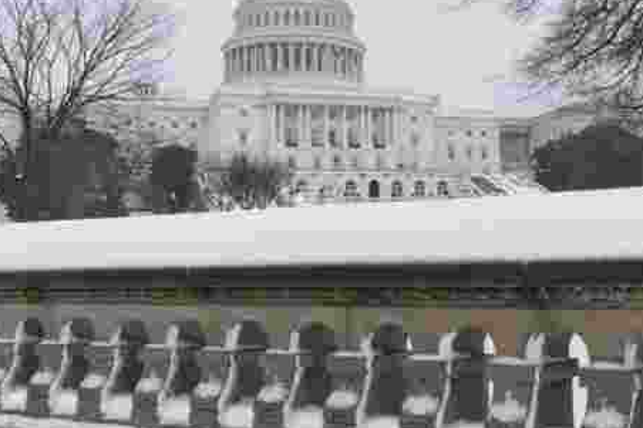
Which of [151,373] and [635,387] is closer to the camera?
[635,387]

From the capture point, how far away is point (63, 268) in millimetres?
6796

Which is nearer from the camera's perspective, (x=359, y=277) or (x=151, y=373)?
(x=359, y=277)

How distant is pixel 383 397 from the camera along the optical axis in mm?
5554

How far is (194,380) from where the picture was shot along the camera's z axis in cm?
647

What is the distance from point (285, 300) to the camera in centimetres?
574

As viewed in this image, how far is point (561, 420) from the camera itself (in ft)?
16.4

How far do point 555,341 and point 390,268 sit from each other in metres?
0.89

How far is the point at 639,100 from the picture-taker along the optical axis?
15.0m

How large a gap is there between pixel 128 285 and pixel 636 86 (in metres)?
10.3

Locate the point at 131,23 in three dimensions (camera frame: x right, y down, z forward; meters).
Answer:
(-6.29, -6.42, 36.37)

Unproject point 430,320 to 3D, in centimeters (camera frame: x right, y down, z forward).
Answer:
(53, 52, 519)

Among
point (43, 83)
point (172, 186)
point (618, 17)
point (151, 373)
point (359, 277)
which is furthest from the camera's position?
point (172, 186)

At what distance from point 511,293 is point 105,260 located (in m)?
2.73

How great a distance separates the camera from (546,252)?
466 centimetres

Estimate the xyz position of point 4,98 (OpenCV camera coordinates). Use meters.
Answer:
(-10.27, -3.84, 36.40)

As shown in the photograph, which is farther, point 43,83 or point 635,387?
point 43,83

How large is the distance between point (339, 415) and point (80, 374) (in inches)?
86.1

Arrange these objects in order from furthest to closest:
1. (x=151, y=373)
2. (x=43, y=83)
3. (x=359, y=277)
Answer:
1. (x=43, y=83)
2. (x=151, y=373)
3. (x=359, y=277)

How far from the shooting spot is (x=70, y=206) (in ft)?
152

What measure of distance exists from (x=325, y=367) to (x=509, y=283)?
1307 mm

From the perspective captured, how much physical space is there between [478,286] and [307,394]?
1306mm

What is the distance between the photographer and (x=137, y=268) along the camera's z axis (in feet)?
20.8
